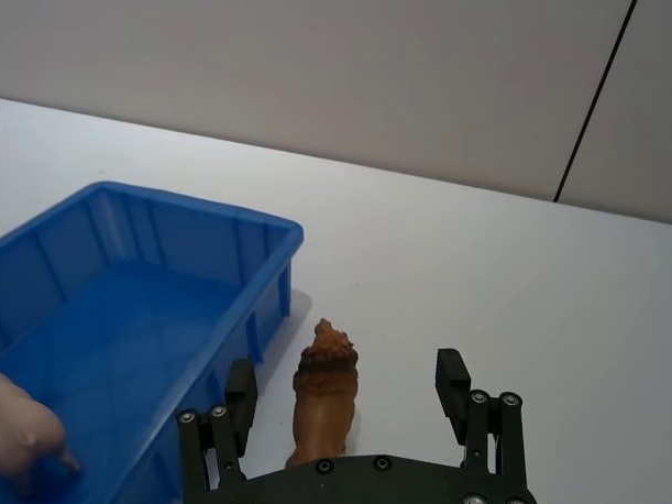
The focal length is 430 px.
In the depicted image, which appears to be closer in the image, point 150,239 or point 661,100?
point 150,239

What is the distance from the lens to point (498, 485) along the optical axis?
104 mm

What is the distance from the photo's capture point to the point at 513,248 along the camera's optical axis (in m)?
0.418

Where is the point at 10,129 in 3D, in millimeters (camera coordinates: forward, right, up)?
(575, -437, 165)

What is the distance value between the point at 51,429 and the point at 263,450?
0.109 meters

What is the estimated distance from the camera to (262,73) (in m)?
0.526

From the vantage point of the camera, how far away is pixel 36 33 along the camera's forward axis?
1.929ft

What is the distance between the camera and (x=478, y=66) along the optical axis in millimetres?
449

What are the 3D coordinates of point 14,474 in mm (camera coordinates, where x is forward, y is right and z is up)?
(197, -148, -103)

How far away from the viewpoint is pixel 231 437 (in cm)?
13.8

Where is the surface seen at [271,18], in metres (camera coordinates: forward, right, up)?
(0.486, -0.073, 0.263)

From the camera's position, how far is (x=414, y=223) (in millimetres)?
444

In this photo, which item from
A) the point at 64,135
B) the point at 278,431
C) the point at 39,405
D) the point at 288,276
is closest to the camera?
the point at 39,405

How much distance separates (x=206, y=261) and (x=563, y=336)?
0.285m

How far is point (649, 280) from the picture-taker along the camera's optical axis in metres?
0.390

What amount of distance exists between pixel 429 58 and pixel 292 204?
0.212m

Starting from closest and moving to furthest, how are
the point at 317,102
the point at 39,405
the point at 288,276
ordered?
the point at 39,405 < the point at 288,276 < the point at 317,102

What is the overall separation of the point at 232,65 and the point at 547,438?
0.506m

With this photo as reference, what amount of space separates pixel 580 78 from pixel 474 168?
137 mm

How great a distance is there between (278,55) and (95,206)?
0.288 metres

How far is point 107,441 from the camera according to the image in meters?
0.245

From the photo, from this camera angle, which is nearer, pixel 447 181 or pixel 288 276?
pixel 288 276
